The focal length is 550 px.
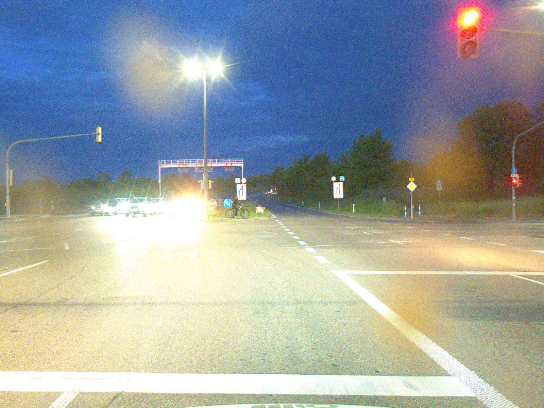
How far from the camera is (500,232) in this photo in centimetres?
2738

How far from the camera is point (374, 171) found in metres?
68.0

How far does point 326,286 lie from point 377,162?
5976cm

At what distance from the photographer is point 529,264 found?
13.8 meters

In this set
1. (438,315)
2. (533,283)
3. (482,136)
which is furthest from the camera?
(482,136)

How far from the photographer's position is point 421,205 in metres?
58.3

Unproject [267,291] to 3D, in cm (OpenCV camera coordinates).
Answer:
(-9, 141, 936)

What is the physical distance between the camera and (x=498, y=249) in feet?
60.3

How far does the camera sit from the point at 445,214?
47847 mm

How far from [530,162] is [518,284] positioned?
4939 centimetres

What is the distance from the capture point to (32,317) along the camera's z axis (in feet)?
23.5

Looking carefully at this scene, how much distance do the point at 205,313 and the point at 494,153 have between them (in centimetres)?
5369

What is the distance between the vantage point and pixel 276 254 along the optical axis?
52.1 ft

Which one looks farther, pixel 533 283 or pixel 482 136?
pixel 482 136

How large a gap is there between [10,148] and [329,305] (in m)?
38.4

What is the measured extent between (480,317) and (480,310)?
466 millimetres

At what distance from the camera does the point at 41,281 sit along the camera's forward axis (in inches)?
408

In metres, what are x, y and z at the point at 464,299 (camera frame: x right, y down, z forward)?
(3.10, 1.46, 8.86)

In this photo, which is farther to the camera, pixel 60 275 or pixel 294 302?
pixel 60 275

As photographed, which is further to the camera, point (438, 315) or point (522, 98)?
point (522, 98)

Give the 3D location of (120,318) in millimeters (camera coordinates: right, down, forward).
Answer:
(-1989, 1428, 7184)

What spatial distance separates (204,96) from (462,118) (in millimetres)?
30050

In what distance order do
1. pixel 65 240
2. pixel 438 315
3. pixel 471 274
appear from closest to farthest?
pixel 438 315 → pixel 471 274 → pixel 65 240
